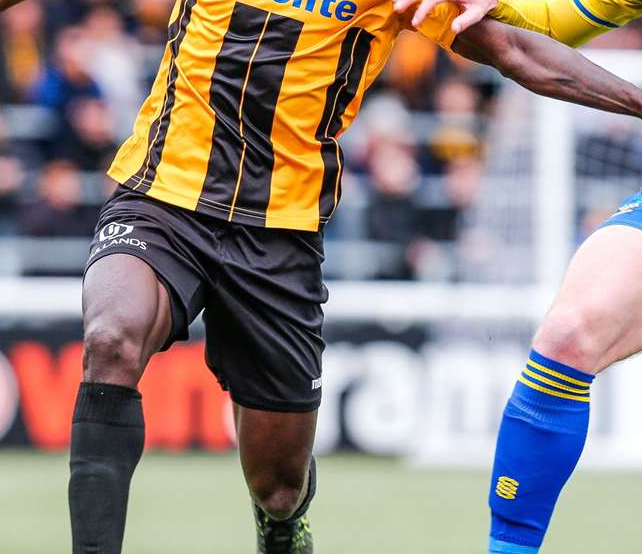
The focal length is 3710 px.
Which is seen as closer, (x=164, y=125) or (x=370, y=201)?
(x=164, y=125)

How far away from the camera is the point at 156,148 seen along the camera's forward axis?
37.8ft

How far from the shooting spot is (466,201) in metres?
32.3

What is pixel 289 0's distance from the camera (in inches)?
452

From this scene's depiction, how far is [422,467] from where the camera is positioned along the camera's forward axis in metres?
28.2

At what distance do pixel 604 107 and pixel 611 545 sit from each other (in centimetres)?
968

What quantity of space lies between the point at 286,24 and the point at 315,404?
4.77 ft

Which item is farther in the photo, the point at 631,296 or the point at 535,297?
the point at 535,297

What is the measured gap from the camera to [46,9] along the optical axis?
34134 millimetres

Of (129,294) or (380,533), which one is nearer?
(129,294)

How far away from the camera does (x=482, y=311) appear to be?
28355 mm

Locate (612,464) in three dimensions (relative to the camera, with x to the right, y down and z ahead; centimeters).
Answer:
(220, 142, 2798)

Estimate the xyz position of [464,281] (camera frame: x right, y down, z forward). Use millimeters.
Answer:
(1261, 40, 32604)

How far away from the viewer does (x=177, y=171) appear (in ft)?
37.5

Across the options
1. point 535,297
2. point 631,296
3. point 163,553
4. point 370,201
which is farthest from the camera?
point 370,201

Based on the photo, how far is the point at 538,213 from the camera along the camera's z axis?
94.8 ft

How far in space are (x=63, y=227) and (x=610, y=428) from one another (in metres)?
6.27

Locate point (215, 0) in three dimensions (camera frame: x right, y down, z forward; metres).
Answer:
(-0.33, -0.86, 11.55)

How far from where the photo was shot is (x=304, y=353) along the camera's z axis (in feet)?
39.6

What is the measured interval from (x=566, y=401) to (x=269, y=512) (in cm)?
293

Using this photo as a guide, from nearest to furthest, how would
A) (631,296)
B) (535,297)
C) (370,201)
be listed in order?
(631,296) < (535,297) < (370,201)

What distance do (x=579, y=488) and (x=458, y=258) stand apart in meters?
7.04

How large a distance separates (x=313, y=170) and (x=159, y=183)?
56 cm
